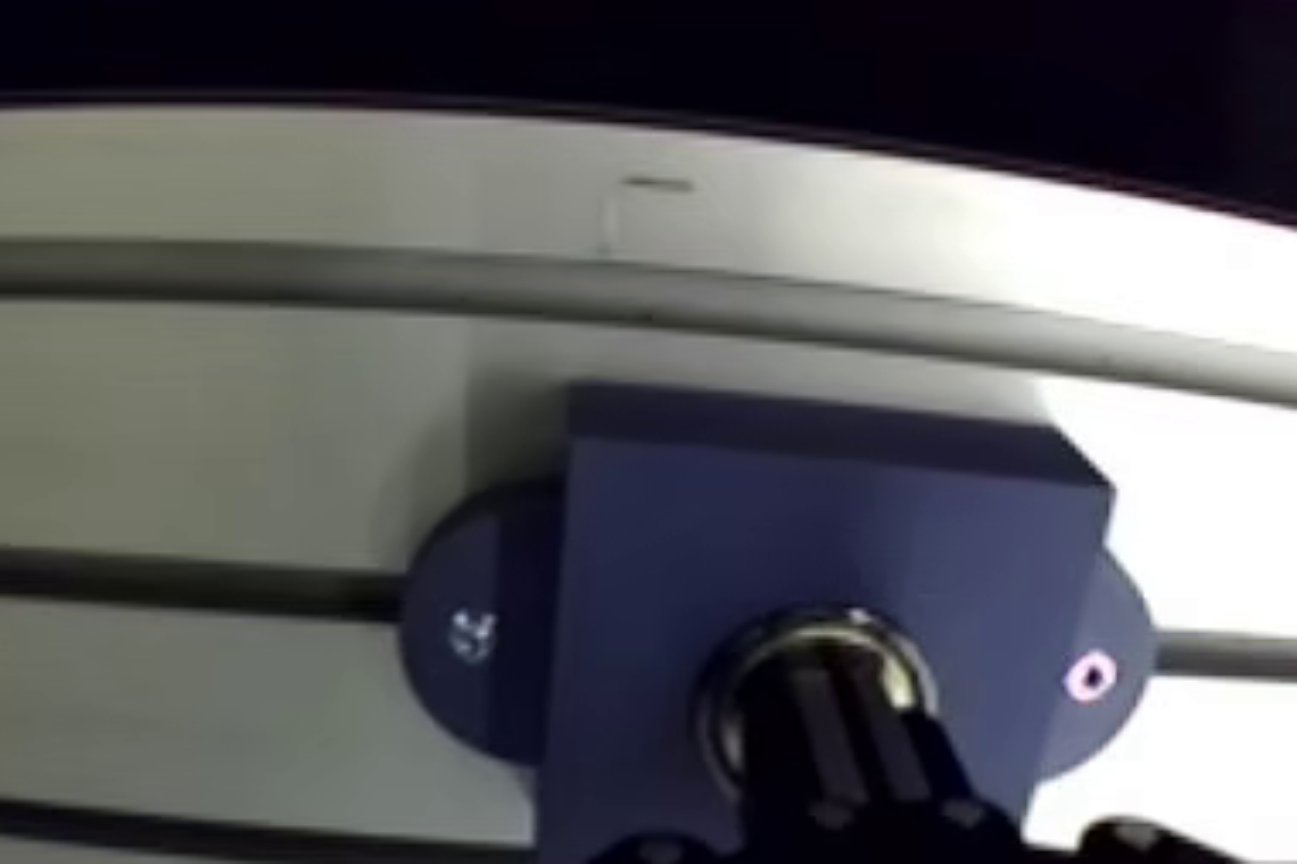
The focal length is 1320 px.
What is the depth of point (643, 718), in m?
0.181
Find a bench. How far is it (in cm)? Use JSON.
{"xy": [155, 455], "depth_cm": 18.8}
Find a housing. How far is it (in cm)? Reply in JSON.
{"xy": [667, 524], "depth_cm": 16.9}
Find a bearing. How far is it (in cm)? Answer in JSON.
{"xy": [810, 626], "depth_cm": 17.3}
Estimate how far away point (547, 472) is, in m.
0.192
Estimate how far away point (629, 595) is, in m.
0.173
